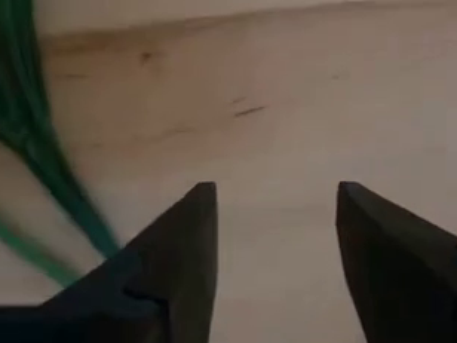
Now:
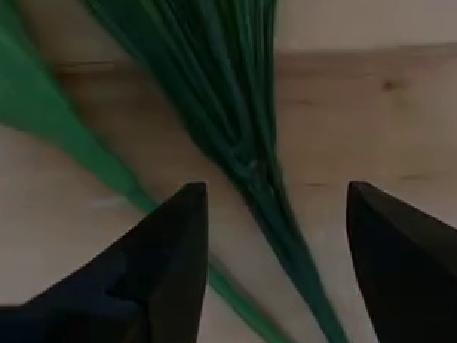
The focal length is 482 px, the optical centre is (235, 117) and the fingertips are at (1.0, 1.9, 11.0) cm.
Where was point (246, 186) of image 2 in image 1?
[24, 150]
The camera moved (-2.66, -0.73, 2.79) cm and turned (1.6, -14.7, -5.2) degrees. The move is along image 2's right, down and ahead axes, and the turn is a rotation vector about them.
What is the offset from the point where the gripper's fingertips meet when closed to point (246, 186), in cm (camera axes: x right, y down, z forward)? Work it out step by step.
In image 1: (24, 150)
Lens distortion: small
Without the rotation = (24, 150) rotated by (-1.6, 14.7, 5.2) degrees = (156, 148)
Shift in x = 156 - 246 = -90 px
Pixels from centre = 156 - 235 = -79 px
Depth = (focal length * move right - pixels from centre * move ahead) / shift = (482 * (-2.66) - (-79) * 2.79) / (-90) = (-1282.12 - (-220.41)) / (-90) = -1061.71 / (-90) = 11.8 cm
Right of the camera = (x - centre x) * depth / focal length = (246 - 235) * 11.8 / 482 = 0.3 cm
Down from the camera = (y - centre y) * depth / focal length = (186 - 117) * 11.8 / 482 = 1.7 cm
Offset = (right, down, depth) - fingertips = (0.3, 1.7, 11.8) - (1.0, 1.9, 11.0) = (-0.7, -0.2, 0.8) cm
Between the fingers? maybe
